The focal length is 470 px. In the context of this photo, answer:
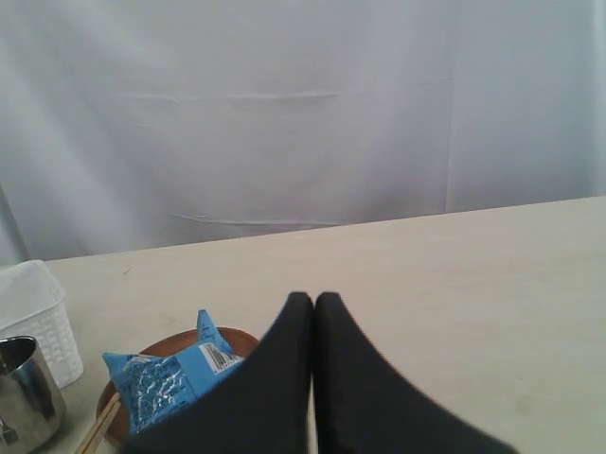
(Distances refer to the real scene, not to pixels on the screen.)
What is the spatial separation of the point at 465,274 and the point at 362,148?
42.4 cm

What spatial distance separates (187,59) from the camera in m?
0.82

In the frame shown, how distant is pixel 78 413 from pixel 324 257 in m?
0.33

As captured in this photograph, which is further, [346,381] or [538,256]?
[538,256]

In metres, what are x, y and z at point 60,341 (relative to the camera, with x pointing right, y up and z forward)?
(-0.232, -0.129, 0.452)

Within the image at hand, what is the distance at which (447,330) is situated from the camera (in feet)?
1.47

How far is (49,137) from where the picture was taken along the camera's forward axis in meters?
0.90

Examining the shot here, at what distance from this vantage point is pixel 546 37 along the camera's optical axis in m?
0.78

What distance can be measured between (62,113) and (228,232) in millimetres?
392

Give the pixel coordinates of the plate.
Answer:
(180,345)

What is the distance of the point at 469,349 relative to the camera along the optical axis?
0.42 metres

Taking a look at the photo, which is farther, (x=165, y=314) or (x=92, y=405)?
(x=165, y=314)

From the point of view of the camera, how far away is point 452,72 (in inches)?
32.19

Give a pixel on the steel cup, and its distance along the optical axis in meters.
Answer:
(24, 392), 0.366 meters

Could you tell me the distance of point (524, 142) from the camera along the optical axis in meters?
0.87

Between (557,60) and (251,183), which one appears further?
(251,183)

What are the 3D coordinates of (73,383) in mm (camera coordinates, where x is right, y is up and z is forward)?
(-229, -176, 472)

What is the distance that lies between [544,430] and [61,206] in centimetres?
90.8

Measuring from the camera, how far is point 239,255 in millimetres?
673
